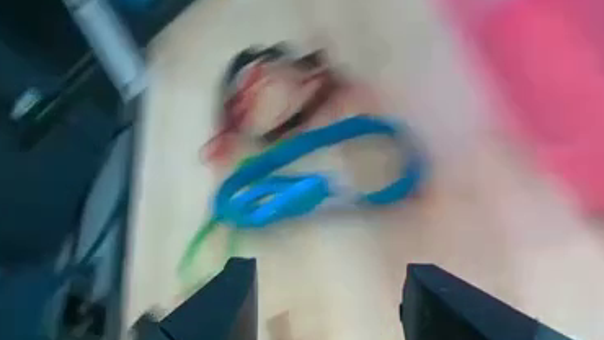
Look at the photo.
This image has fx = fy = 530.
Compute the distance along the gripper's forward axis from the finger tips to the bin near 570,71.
18 centimeters ahead.
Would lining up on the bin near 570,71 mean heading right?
Yes.
